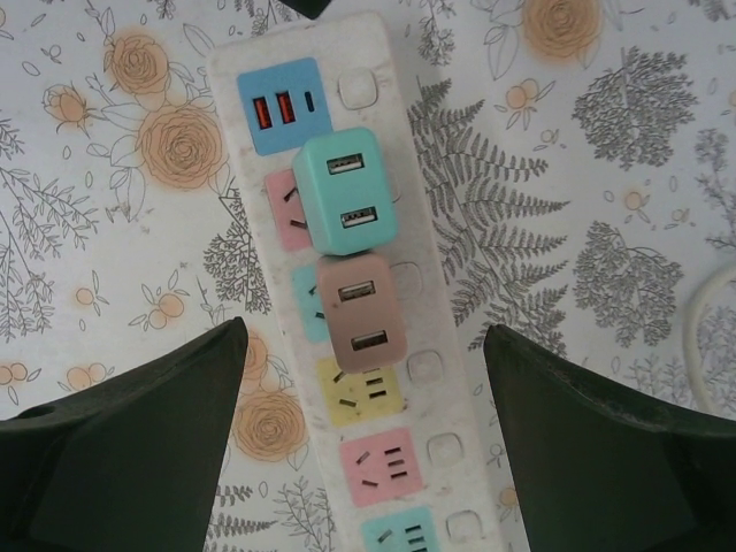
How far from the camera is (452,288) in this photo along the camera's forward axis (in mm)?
234

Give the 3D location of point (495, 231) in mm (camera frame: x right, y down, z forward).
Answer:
(64, -22, 231)

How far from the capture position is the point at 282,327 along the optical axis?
20.1cm

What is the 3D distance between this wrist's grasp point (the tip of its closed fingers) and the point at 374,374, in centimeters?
6.3

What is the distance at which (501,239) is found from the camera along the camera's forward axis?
0.232 metres

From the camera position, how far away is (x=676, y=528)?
2.38 inches

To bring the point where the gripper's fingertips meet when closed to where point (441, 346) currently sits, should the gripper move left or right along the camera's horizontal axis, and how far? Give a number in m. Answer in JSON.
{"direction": "right", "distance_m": 0.034}

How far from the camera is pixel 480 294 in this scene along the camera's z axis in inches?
9.26

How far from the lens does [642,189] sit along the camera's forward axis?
233mm

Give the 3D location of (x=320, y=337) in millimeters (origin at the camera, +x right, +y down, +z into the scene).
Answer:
(-22, 28, 202)

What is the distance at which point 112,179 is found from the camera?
8.54 inches

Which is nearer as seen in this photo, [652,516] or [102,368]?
[652,516]

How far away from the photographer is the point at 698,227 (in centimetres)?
23.8

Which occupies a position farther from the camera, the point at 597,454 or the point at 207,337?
the point at 207,337

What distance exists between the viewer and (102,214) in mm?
219

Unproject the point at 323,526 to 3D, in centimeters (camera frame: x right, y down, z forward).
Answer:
(-2.6, 13.9, 24.7)

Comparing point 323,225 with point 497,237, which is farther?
point 497,237

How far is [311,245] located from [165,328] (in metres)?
0.093

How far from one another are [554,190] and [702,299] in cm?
10.1

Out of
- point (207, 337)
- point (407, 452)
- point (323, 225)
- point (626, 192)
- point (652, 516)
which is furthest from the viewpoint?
point (626, 192)

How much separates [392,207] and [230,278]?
0.110m

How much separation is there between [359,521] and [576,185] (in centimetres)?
19.9

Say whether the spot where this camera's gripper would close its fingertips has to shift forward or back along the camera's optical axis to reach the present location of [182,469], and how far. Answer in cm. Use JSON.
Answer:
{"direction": "back", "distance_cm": 5.0}

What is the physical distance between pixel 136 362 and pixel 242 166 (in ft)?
0.388

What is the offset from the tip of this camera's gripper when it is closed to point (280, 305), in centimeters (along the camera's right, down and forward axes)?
(-3.8, -0.5, 5.0)

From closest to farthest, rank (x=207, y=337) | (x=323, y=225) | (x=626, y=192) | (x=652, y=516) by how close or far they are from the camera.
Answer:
(x=652, y=516) < (x=207, y=337) < (x=323, y=225) < (x=626, y=192)

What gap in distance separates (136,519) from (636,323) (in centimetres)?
24.7
